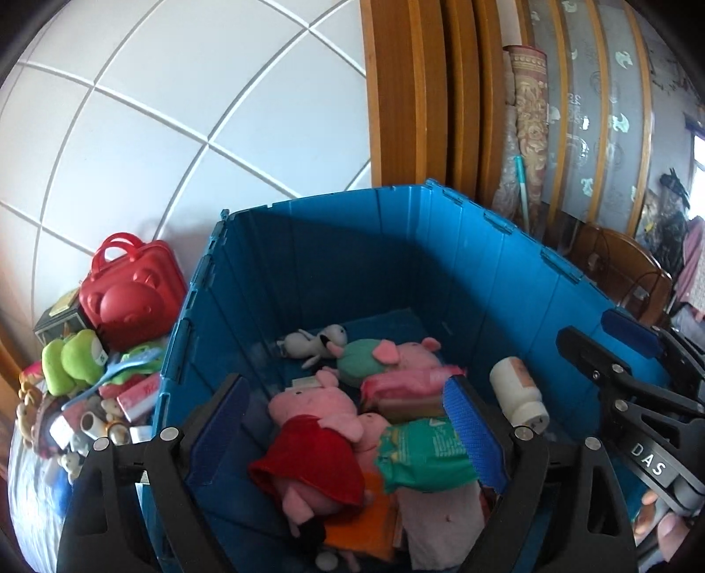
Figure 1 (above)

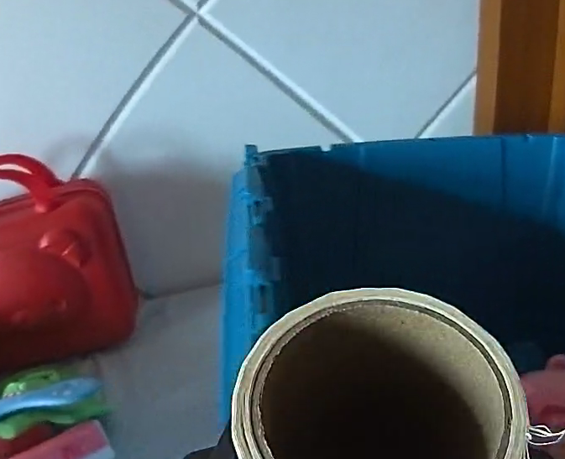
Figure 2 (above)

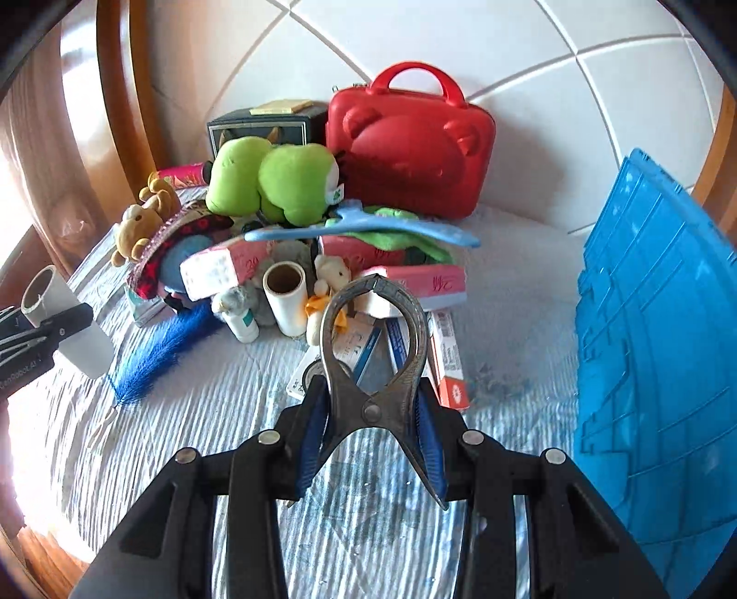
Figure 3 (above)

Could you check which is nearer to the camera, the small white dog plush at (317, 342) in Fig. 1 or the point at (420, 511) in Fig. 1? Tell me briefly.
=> The point at (420, 511) in Fig. 1, it seems.
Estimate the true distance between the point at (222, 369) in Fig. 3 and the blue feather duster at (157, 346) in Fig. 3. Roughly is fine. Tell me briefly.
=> ~0.12 metres
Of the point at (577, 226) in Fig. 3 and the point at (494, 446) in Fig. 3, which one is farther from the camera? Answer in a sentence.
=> That's the point at (577, 226) in Fig. 3.
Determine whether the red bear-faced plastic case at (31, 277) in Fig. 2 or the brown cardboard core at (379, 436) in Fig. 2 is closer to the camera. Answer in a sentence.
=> The brown cardboard core is closest.
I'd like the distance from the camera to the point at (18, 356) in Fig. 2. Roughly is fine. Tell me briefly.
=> Close to 0.65 metres.
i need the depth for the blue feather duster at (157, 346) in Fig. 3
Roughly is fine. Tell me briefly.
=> Estimated at 0.32 metres.
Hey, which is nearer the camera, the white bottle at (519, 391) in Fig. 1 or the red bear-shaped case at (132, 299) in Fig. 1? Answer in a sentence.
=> The nearer one is the white bottle.
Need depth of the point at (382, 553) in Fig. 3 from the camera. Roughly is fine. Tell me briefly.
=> Around 0.21 metres.
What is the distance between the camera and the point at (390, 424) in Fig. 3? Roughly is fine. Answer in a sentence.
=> It's roughly 0.10 metres from the lens.
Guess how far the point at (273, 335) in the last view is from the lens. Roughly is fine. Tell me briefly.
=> Depth: 0.36 metres.
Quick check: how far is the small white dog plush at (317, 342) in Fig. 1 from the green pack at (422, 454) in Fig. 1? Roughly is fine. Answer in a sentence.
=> My estimate is 0.34 metres.
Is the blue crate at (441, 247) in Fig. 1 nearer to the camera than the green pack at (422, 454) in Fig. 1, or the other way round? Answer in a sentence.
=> The green pack is nearer the lens.
